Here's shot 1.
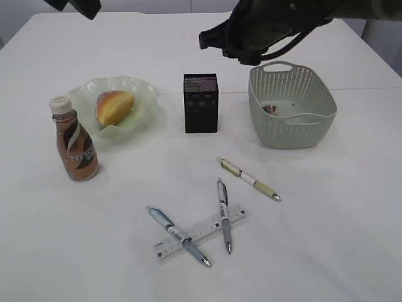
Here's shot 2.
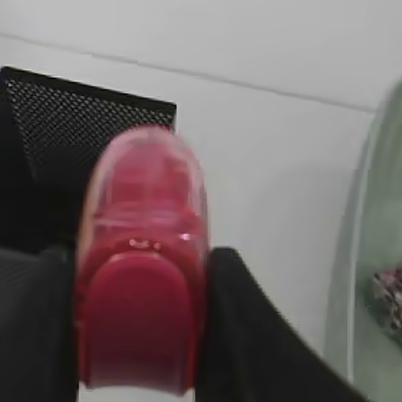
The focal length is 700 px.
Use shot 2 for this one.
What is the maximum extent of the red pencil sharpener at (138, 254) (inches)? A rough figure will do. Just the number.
2
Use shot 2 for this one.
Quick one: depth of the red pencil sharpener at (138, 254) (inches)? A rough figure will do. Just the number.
4
